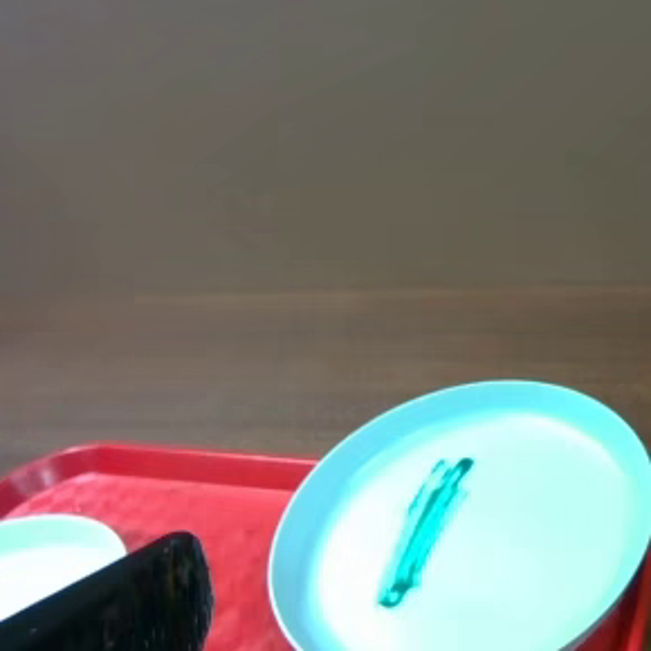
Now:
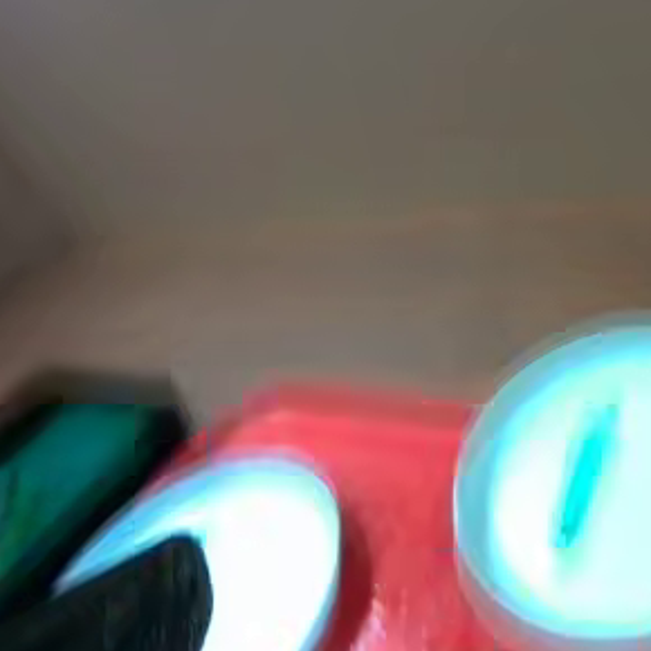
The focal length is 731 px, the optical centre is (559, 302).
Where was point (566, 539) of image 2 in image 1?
[397, 598]
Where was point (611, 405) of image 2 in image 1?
[465, 459]
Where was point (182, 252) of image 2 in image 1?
[16, 323]
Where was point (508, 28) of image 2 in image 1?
[398, 112]
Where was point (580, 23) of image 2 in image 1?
[468, 113]
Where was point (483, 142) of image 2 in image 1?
[364, 225]
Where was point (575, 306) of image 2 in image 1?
[440, 379]
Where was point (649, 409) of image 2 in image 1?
[504, 464]
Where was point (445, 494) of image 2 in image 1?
[266, 556]
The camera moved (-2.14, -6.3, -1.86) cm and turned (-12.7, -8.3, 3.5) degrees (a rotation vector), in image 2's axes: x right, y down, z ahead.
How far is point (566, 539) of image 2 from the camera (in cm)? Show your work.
Match in image 1: (397, 598)
Lens distortion: small
Without the rotation = (397, 598) rotated by (12.7, 8.3, -3.5) degrees = (524, 424)
Disparity in y = 424 − 539 = -115 px
Pixels from centre = 424 − 302 = 122 px
Depth = (focal length × move down − pixels from centre × move ahead) / disparity = (731 × (-6.3) − 122 × (-1.86)) / (-115) = (-4605.3 − (-226.92)) / (-115) = -4378.38 / (-115) = 38.1 cm
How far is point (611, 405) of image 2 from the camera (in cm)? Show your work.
Match in image 1: (465, 459)
Lens distortion: small
Without the rotation = (465, 459) rotated by (12.7, 8.3, -3.5) degrees = (577, 296)
Disparity in y = 296 − 405 = -109 px
Pixels from centre = 296 − 302 = -6 px
Depth = (focal length × move down − pixels from centre × move ahead) / disparity = (731 × (-6.3) − (-6) × (-1.86)) / (-109) = (-4605.3 − 11.16) / (-109) = -4616.46 / (-109) = 42.4 cm
